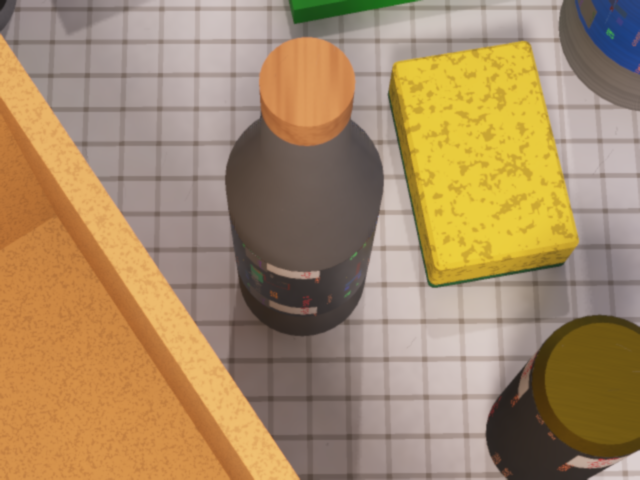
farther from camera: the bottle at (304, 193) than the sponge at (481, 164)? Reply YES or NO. NO
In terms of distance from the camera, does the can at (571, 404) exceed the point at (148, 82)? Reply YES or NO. NO
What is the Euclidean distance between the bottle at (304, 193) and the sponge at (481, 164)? approx. 17.1 cm
